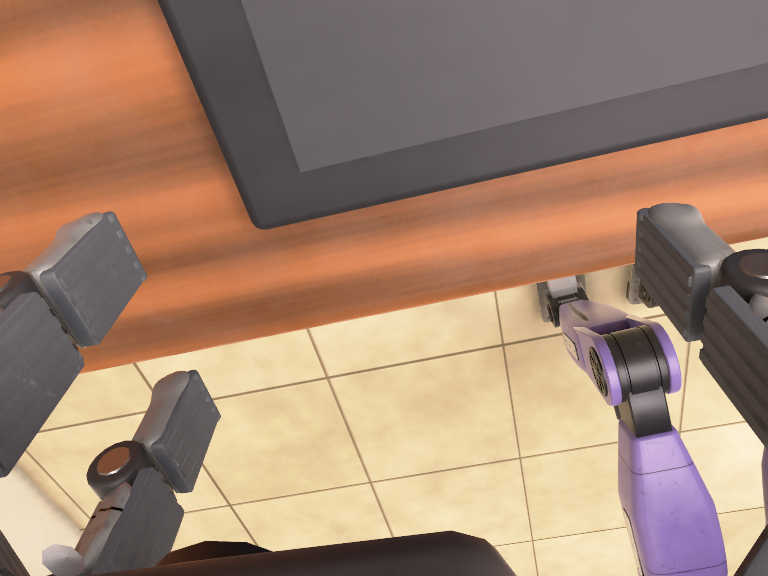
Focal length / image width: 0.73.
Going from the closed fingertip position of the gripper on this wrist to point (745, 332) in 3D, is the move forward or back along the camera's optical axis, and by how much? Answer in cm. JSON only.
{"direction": "back", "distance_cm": 5.3}

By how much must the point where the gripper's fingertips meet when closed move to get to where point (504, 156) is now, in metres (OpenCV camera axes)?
(0.047, -0.054, 0.079)

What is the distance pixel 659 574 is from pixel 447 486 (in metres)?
0.92

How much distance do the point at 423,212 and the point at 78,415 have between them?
1.43 meters

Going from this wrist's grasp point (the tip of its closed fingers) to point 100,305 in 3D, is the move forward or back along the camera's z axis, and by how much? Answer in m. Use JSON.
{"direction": "back", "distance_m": 0.025}

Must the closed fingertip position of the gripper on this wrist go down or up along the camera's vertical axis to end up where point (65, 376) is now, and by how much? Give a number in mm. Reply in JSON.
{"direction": "down", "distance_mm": 19}

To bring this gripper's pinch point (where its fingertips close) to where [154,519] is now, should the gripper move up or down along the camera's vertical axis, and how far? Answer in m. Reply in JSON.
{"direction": "down", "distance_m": 0.057}

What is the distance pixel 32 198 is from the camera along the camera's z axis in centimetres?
25.5

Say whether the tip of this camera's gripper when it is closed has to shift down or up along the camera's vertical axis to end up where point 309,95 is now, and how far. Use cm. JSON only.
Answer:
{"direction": "up", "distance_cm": 7.3}

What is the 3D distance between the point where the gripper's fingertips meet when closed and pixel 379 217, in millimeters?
115

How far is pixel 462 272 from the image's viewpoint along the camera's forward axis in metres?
0.28

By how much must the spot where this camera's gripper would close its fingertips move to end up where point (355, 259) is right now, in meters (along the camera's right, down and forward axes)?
(-0.017, -0.013, 0.123)

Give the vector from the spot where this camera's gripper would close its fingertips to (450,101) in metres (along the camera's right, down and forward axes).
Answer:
(0.023, -0.071, 0.063)

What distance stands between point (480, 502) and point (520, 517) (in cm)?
15.2

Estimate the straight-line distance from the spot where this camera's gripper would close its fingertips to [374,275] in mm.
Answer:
129

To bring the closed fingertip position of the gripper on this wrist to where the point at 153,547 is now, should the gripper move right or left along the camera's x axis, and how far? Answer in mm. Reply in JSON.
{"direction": "left", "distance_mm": 58}

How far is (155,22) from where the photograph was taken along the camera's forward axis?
0.702 ft

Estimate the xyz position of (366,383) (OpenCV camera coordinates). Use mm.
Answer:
(-42, 230, 1359)

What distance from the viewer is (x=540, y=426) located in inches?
57.51

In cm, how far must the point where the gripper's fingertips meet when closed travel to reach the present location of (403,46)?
10.2
